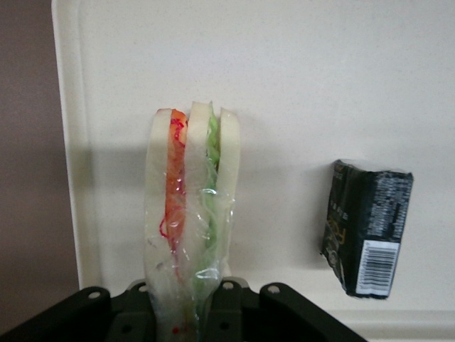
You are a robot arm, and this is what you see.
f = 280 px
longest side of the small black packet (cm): 7.2
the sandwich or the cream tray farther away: cream tray
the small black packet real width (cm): 4.8
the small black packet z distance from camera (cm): 15.1
